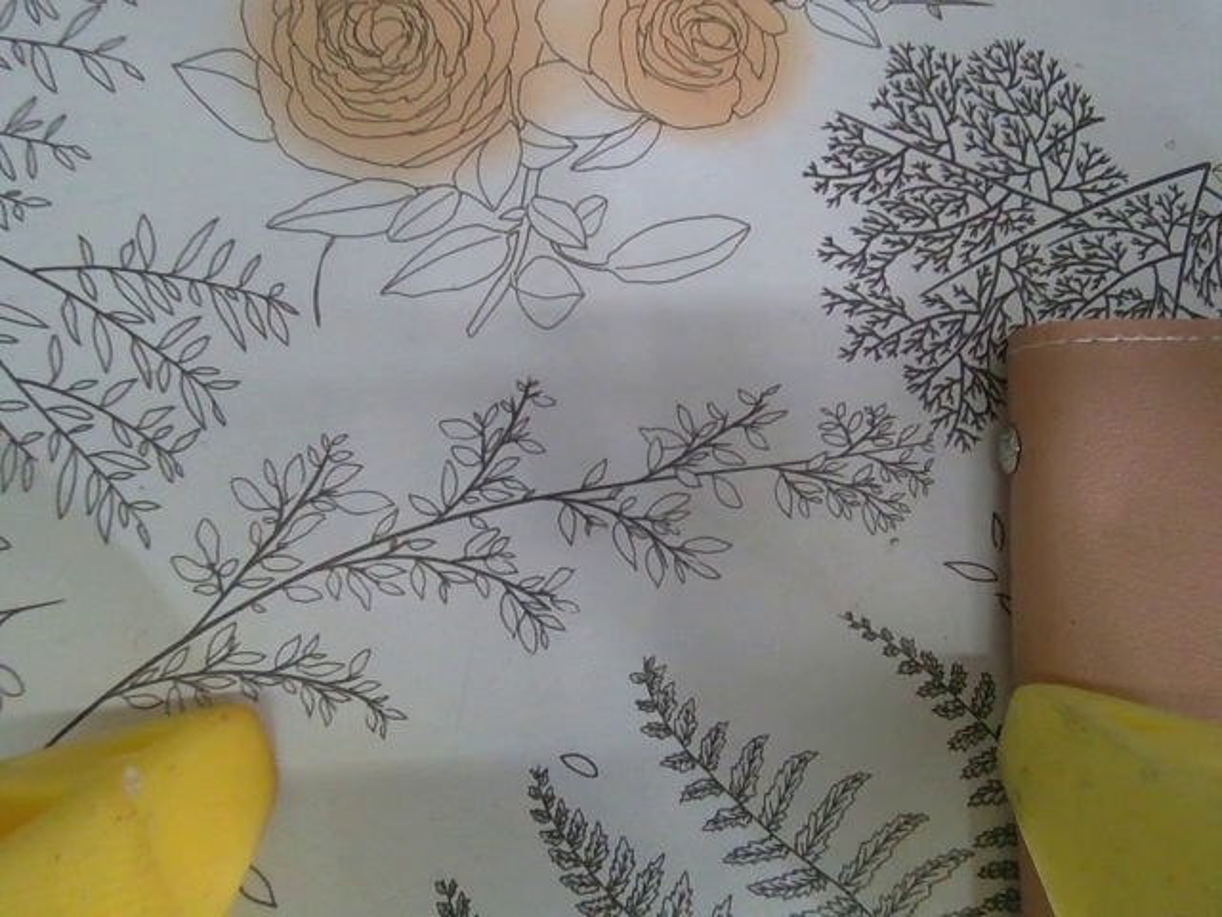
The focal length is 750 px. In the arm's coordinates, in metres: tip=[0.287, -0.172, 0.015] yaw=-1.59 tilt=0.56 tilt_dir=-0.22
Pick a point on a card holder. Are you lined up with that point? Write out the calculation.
Card holder: at (1114, 444)
Where the gripper would land: (627, 724)
Offset right in the image ≈ 0.061 m
Offset up in the image ≈ 0.035 m
Image right, in the arm's axes = (cos(yaw), sin(yaw)) = (cos(-1.59), sin(-1.59)) = (-0.019, -1.000)
Image up, in the arm's axes = (-sin(yaw), cos(yaw)) = (1.000, -0.019)
Move = offset right * image right + offset up * image up = 0.061 * (-0.019, -1.000) + 0.035 * (1.000, -0.019) = (0.034, -0.062) m
Goal = tip + move = (0.287, -0.172) + (0.034, -0.062) = (0.321, -0.234) m
Length of the move = sqrt(0.034^2 + (-0.062)^2) = 0.071 m
Lined up (within 0.02 m)? 0.071 >= 0.02, so no
